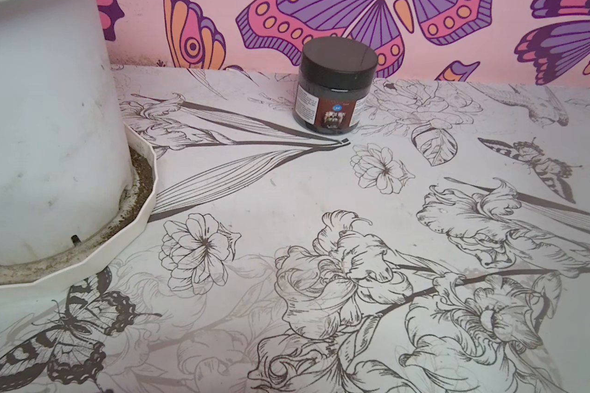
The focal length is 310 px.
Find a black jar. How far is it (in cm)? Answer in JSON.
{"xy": [337, 66], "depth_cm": 26.4}
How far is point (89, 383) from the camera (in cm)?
15.6
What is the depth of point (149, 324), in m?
0.176
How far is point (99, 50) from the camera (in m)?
0.162
